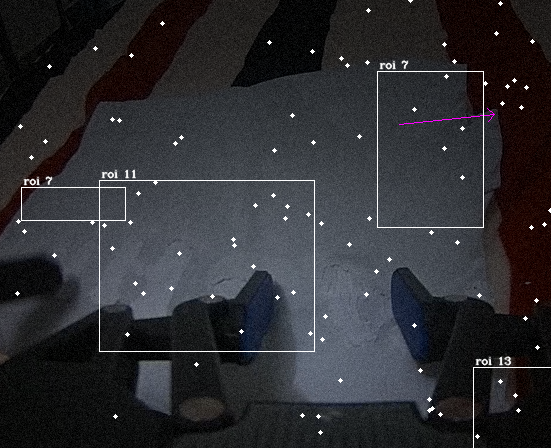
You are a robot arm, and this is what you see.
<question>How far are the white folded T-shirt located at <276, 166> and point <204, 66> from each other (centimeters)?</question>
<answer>26.9 cm</answer>
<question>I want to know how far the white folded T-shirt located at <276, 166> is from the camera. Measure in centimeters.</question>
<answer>20.2 cm</answer>
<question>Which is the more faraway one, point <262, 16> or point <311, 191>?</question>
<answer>point <262, 16></answer>
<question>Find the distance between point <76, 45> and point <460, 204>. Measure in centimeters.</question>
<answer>62.2 cm</answer>
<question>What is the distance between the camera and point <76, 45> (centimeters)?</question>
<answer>58.1 cm</answer>
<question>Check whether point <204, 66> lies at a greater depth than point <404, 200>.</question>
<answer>yep</answer>
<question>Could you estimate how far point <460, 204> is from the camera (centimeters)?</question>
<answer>16.3 cm</answer>
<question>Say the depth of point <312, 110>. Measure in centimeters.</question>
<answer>23.7 cm</answer>
